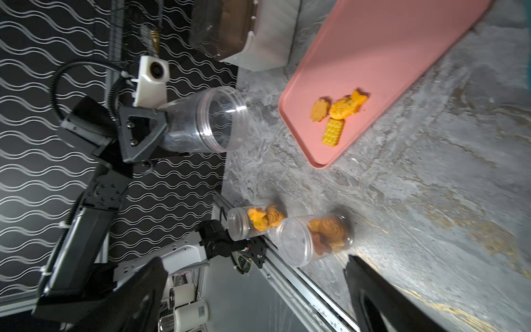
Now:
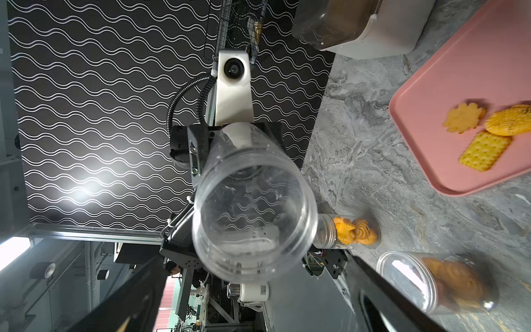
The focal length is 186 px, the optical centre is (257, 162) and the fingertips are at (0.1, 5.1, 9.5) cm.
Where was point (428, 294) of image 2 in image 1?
[307, 245]
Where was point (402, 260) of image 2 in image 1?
[290, 224]
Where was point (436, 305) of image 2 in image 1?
[313, 252]
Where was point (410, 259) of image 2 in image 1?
[296, 222]
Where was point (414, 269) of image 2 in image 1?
[299, 229]
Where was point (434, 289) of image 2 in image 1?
[311, 240]
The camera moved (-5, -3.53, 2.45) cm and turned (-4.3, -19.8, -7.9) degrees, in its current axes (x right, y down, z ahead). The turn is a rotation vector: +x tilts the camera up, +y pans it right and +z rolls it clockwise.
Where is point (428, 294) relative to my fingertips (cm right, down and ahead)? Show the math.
Same point in image 1: (307, 245)
Lens distortion: small
With the camera's turn undone = (307, 245) rotated by (4.3, 19.8, 7.9) degrees = (369, 252)
Shift in x = 369 − 428 = -59 px
Pixels from centre = 369 − 257 = 112 px
Depth = (focal length × move right − pixels from centre × move ahead) / shift = (186 × (-5) − 112 × 2.45) / (-59) = (-930 − 274.4) / (-59) = -1204.4 / (-59) = 20.4 cm
Right of the camera ≈ 18.8 cm
Down from the camera ≈ 13.5 cm
Offset = (right, down, depth) − fingertips = (18.8, 13.5, 20.4) − (0.1, 5.1, 9.5) = (18.7, 8.4, 10.9) cm
Between the fingers? no
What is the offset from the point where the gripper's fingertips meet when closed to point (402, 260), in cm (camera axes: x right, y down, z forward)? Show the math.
Same point in image 1: (290, 224)
Lens distortion: small
With the camera's turn undone = (290, 224) rotated by (4.3, 19.8, 7.9) degrees = (352, 224)
Shift in x = 352 − 402 = -50 px
Pixels from centre = 352 − 257 = 95 px
Depth = (focal length × move right − pixels from centre × move ahead) / shift = (186 × (-5) − 95 × 2.45) / (-50) = (-930 − 232.75) / (-50) = -1162.75 / (-50) = 23.3 cm
Right of the camera ≈ 18.3 cm
Down from the camera ≈ 11.4 cm
Offset = (right, down, depth) − fingertips = (18.3, 11.4, 23.3) − (0.1, 5.1, 9.5) = (18.2, 6.3, 13.8) cm
Between the fingers? no
